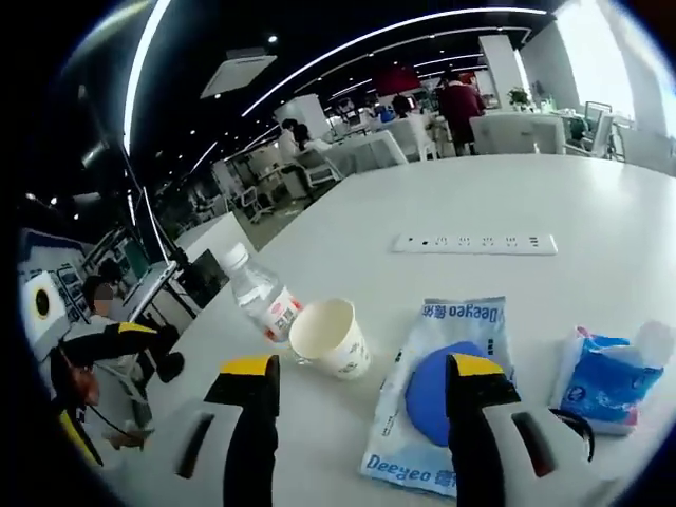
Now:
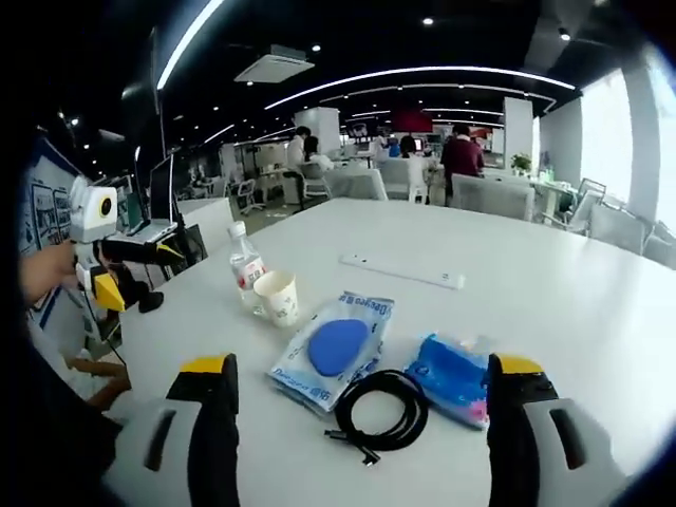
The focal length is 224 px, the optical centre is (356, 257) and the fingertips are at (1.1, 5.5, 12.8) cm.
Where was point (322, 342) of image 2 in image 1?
[425, 394]
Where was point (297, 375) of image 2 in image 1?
[405, 458]
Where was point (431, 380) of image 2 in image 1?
[591, 405]
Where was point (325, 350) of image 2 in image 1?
[434, 405]
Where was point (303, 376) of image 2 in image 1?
[416, 456]
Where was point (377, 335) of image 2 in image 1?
[501, 358]
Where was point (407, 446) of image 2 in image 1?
out of view
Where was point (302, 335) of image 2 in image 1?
[391, 391]
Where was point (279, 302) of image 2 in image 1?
[342, 357]
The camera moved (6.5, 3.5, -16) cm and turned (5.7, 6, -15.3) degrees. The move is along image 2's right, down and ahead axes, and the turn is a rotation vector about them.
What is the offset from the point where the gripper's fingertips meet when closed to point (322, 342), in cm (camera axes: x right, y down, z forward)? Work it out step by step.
In image 1: (425, 394)
Lens distortion: too large to triangulate
Estimated depth ~ 33.7 cm
Right of the camera ~ -5.4 cm
Down from the camera ~ 13.6 cm
From the fingertips = (right, down, depth) - fingertips = (-5.4, 13.6, 33.7) - (1.1, 5.5, 12.8) = (-6.5, 8.1, 20.9) cm
Between the fingers? no
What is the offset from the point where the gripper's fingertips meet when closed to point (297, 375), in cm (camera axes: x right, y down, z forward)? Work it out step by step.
In image 1: (405, 458)
Lens distortion: too large to triangulate
Estimated depth ~ 28.8 cm
Right of the camera ~ -8.7 cm
Down from the camera ~ 17.4 cm
From the fingertips = (right, down, depth) - fingertips = (-8.7, 17.4, 28.8) - (1.1, 5.5, 12.8) = (-9.8, 11.9, 16.0) cm
Between the fingers? no
